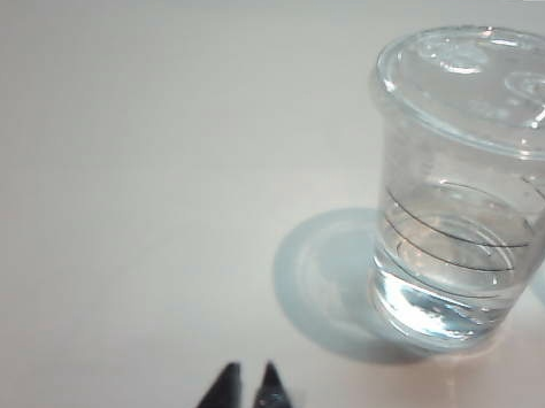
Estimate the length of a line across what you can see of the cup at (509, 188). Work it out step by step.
True span ≈ 12.1 cm
Edges: (508, 310), (511, 30)
Span in the image = sqrt((511 - 508)^2 + (310 - 30)^2) = 280 px
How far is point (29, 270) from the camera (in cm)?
26.6
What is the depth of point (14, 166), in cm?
33.0
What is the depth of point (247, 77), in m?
0.439
